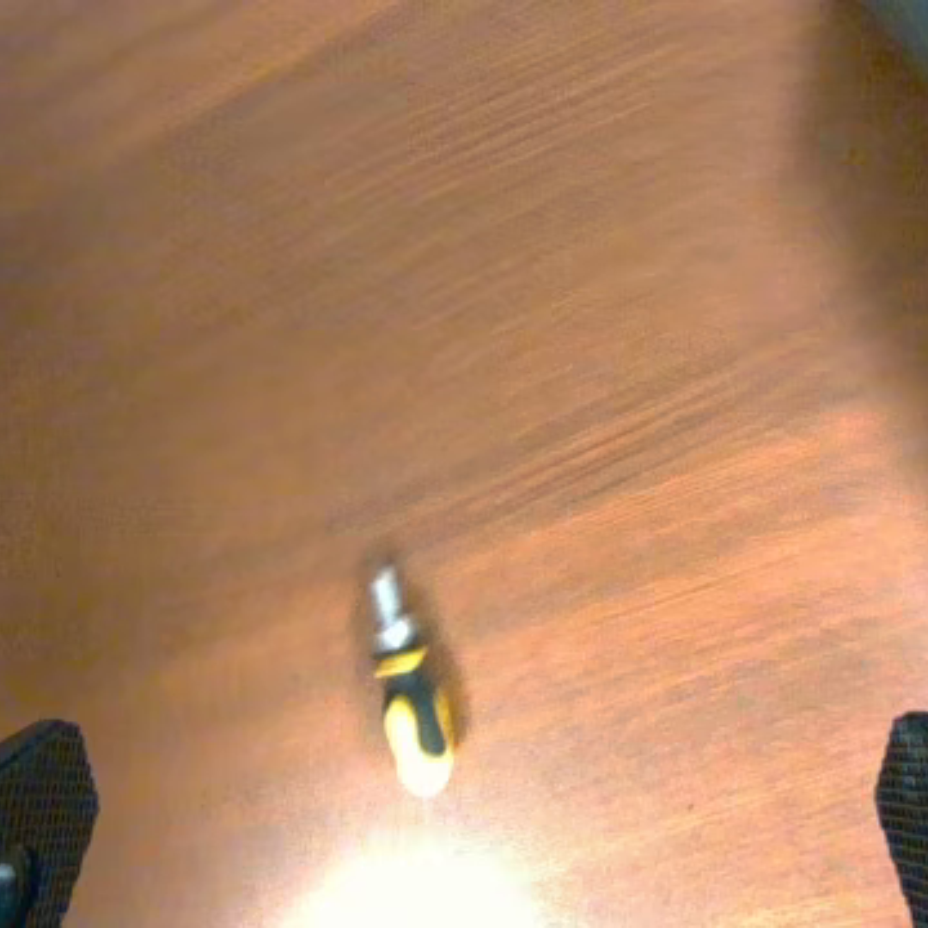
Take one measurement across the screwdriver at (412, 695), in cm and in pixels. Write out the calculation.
Physical size ≈ 11.9 cm
Edge pixels: (391, 564), (429, 796)
Size in pixels = √((429 − 391)² + (796 − 564)²) = 235 px
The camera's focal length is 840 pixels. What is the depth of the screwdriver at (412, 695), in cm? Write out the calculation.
Depth = focal length × physical size ÷ size in pixels = 840 × 11.9 ÷ 235 = 42.5 cm
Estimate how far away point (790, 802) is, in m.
0.405
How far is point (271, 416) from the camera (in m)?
0.454
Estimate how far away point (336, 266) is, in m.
0.444
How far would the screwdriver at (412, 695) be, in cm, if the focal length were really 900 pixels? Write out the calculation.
Depth = focal length × physical size ÷ size in pixels = 900 × 11.9 ÷ 235 = 45.6 cm
